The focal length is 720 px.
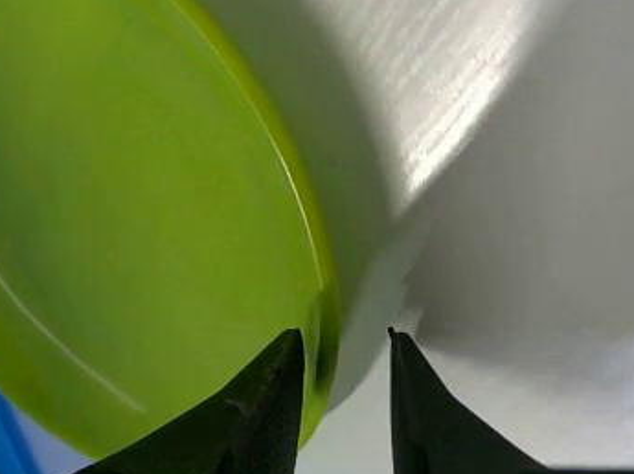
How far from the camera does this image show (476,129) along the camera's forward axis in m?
0.122

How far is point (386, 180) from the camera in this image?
0.447 feet

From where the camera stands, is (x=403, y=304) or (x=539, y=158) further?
(x=403, y=304)

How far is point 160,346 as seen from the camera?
186mm

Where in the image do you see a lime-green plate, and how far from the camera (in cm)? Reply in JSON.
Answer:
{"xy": [65, 153], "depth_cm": 16.9}

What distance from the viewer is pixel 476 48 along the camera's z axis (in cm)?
11.6

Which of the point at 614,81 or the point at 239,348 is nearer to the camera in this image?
the point at 614,81

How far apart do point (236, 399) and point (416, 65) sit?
0.063 meters

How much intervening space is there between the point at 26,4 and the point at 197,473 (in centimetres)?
11.2

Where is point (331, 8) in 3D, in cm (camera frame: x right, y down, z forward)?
(0.3, -4.0, 12.7)

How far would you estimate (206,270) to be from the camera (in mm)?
163

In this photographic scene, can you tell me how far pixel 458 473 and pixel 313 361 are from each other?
78mm

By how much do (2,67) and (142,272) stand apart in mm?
55

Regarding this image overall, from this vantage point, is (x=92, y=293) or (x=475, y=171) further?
(x=92, y=293)

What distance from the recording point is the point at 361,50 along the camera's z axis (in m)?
0.127

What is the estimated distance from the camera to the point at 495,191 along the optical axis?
12.5cm

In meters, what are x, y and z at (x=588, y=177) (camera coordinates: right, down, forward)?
(0.045, -0.010, 0.115)

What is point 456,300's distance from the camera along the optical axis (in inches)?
5.49
